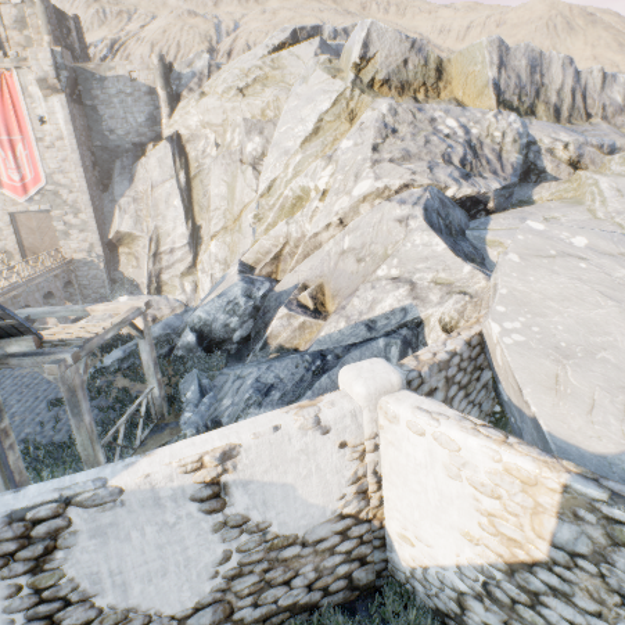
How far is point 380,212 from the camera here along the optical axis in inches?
479

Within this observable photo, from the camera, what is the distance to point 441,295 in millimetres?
8971

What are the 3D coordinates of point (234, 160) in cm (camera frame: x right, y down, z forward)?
(-483, -967, 2780)

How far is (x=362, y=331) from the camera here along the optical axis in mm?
9754

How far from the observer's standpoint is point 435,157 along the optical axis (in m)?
15.0

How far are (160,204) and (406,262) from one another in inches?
1111

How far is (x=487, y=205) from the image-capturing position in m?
14.9

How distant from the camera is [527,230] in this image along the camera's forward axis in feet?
26.8

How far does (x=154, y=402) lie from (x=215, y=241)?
1822cm

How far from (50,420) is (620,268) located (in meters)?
13.4

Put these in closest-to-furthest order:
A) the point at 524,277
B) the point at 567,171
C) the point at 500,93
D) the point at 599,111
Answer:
the point at 524,277, the point at 567,171, the point at 500,93, the point at 599,111

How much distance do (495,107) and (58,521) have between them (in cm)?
2301

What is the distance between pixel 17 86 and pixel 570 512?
39.8 meters

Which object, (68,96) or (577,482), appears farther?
(68,96)

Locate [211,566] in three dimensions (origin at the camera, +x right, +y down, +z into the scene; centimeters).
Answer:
(-118, 300, 550)

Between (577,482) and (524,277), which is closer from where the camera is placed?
(577,482)

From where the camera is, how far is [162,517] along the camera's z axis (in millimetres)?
5109

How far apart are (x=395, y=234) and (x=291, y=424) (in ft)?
23.6

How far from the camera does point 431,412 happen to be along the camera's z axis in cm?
512

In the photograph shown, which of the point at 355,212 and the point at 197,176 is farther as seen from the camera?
the point at 197,176

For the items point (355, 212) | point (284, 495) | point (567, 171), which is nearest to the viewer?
point (284, 495)

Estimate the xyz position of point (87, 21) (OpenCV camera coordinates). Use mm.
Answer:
(-39712, -51884, 78411)

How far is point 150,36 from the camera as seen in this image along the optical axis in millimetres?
68398
